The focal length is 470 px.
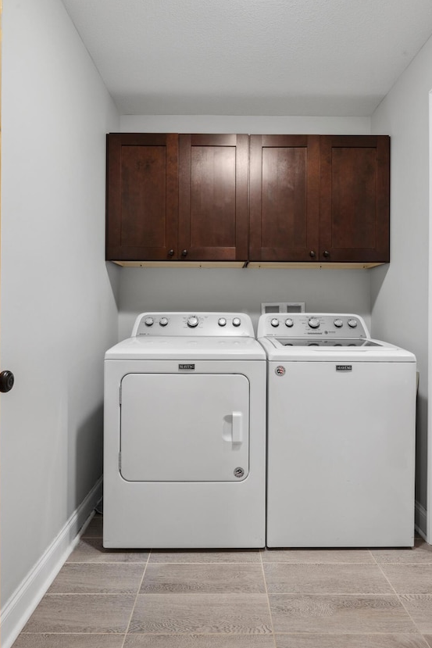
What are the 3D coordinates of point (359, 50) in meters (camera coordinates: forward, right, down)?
(2.21, 0.69, -1.32)

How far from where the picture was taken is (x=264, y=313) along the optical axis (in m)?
3.06

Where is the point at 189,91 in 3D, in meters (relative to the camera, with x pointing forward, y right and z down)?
(2.66, -0.15, -1.33)

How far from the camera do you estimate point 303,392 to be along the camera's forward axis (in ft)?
6.89

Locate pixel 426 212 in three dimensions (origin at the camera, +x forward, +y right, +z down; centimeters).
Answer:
(215, 98, -52)

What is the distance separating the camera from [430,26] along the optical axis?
6.63 feet

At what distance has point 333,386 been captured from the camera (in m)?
2.10

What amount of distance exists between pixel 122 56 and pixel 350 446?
2172 millimetres

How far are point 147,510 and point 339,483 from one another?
0.86 meters

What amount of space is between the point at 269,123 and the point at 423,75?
3.48 feet

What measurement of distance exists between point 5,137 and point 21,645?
5.20 feet

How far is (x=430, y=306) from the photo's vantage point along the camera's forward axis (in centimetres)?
211

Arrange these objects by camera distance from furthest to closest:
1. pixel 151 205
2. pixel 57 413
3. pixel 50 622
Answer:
pixel 151 205 > pixel 57 413 > pixel 50 622

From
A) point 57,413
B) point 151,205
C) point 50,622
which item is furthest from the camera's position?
point 151,205

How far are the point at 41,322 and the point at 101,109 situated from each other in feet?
4.74

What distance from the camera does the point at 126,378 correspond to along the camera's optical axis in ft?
6.86

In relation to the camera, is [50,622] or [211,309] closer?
[50,622]

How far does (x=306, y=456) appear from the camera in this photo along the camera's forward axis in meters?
2.11

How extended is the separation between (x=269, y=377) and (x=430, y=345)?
74 centimetres

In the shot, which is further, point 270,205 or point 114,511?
point 270,205

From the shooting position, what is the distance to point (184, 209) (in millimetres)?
2698

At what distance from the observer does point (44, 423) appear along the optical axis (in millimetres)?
1789

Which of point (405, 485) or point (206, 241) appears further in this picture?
point (206, 241)
